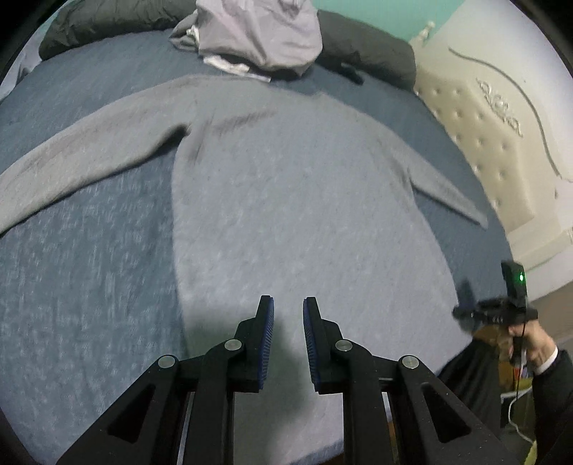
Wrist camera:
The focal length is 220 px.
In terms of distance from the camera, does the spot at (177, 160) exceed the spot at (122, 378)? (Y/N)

Y

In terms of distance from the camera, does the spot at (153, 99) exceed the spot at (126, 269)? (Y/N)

Y

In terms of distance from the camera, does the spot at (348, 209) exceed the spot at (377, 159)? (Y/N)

N

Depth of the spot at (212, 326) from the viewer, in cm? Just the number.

19

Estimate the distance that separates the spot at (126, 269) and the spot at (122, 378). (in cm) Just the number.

11

